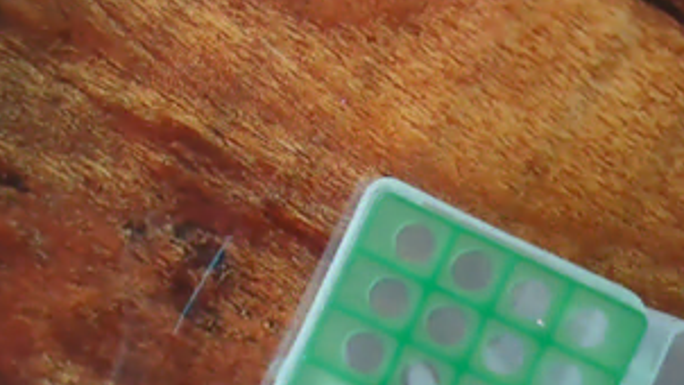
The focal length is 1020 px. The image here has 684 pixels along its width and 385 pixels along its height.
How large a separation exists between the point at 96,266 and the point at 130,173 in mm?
41

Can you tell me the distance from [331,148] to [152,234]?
83 mm

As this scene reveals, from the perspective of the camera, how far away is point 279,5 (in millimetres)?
423

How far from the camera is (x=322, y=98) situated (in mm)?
427

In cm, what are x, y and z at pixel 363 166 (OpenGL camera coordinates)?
(0.9, 1.1, -42.9)

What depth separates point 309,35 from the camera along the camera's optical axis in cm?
42.5

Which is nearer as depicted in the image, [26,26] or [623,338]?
[623,338]

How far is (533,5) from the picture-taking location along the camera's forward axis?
1.401 ft

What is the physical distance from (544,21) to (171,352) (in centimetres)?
20.9

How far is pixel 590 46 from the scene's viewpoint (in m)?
0.429

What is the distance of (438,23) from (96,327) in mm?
191

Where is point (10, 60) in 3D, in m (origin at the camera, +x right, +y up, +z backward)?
(-0.138, 0.055, -0.421)

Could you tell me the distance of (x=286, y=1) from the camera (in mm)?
423

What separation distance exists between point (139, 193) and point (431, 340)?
0.176 meters

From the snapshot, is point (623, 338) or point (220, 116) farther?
point (220, 116)

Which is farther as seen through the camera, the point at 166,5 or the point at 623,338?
the point at 166,5

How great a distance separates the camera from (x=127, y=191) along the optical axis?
1.400 feet

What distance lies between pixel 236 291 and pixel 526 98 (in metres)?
0.146

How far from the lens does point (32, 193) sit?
0.426m

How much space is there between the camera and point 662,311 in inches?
17.21

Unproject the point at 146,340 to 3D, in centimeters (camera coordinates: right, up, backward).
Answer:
(-8.2, -6.2, -43.2)
